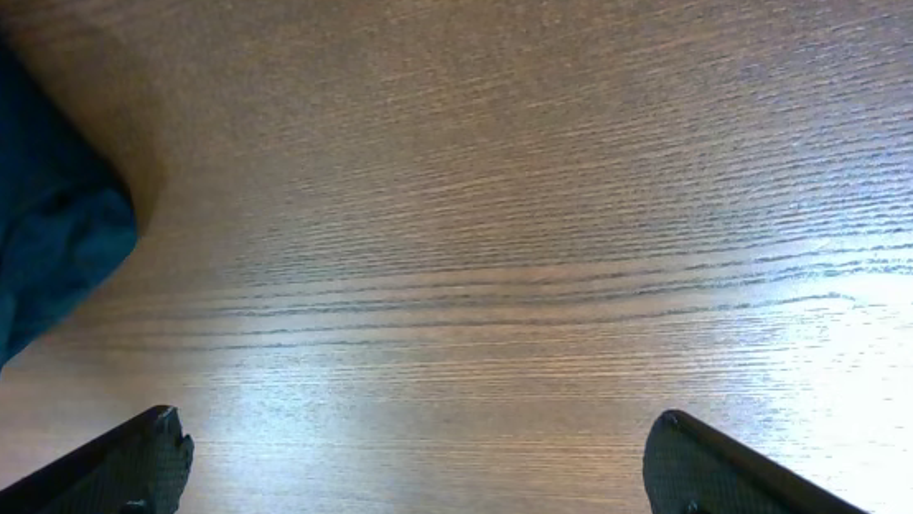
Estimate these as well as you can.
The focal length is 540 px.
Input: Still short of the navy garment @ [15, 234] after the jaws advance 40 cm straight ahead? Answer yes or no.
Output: No.
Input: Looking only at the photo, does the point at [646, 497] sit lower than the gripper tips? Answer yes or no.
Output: Yes.
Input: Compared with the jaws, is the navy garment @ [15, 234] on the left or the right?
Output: Left.
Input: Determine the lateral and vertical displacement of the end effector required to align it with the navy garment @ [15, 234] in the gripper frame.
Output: 19.3 cm left / 3.2 cm down.
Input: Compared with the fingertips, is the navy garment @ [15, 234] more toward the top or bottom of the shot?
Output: Top.
